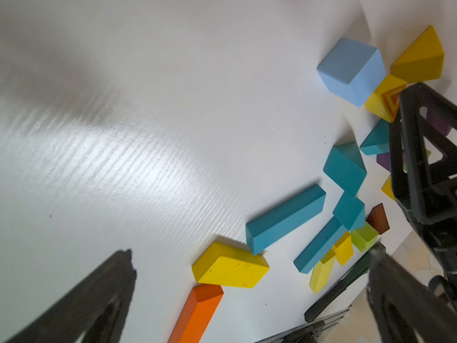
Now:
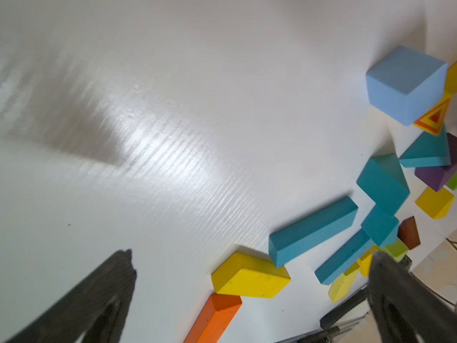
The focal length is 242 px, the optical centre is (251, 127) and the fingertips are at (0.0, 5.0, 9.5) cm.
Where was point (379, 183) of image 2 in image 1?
[344, 171]
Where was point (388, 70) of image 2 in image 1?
[333, 61]
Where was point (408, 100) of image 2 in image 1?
[350, 89]
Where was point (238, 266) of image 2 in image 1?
[216, 254]
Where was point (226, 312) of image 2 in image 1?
[208, 304]
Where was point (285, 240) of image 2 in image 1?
[261, 228]
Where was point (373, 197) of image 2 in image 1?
[341, 184]
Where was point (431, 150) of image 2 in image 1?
[388, 138]
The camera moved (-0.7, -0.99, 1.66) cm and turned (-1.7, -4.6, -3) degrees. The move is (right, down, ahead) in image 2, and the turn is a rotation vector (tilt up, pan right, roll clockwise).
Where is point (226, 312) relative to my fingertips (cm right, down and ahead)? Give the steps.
Match in image 1: (208, 304)
Lens distortion: small
Corrected for the turn = (208, 304) rotated by (1.7, 4.6, 3) degrees = (220, 289)
Parallax in y = 289 - 312 = -23 px
Pixels from centre = 289 - 127 = 162 px
Depth = (focal length * move down - pixels from centre * move ahead) / parallax = (242 * (-0.99) - 162 * 1.66) / (-23) = (-239.58 - 268.92) / (-23) = -508.5 / (-23) = 22.1 cm
Right of the camera ~ -2.3 cm
Down from the camera ~ 15.9 cm
From the fingertips = (right, down, depth) - fingertips = (-2.3, 15.9, 22.1) - (0.0, 5.0, 9.5) = (-2.3, 10.9, 12.6) cm
Is that point where the fingertips would close? no
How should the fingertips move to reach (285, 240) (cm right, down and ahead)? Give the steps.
Match in image 1: (261, 228)
Lens distortion: small
Corrected for the turn = (261, 228) rotated by (1.7, 4.6, 3) degrees = (275, 221)
Parallax in y = 221 - 240 = -19 px
Pixels from centre = 221 - 127 = 94 px
Depth = (focal length * move down - pixels from centre * move ahead) / parallax = (242 * (-0.99) - 94 * 1.66) / (-19) = (-239.58 - 156.04) / (-19) = -395.62 / (-19) = 20.8 cm
Right of the camera ~ 3.0 cm
Down from the camera ~ 9.1 cm
From the fingertips = (right, down, depth) - fingertips = (3.0, 9.1, 20.8) - (0.0, 5.0, 9.5) = (3.0, 4.1, 11.3) cm
Is that point where the fingertips would close? no
